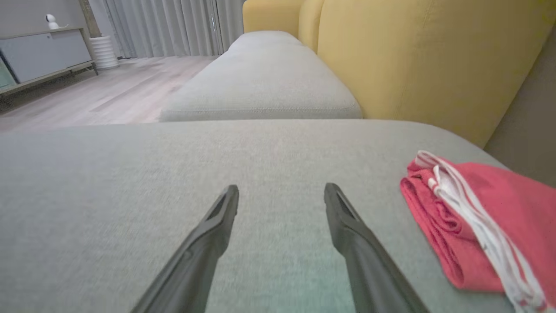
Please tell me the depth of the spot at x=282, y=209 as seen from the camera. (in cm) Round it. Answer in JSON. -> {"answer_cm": 20}
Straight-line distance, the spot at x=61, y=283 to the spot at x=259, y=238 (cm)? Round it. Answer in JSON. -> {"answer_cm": 15}
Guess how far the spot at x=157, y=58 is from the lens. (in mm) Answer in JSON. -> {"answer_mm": 3114}
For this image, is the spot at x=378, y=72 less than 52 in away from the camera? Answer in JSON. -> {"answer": true}
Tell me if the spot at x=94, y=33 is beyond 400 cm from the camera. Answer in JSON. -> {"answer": false}
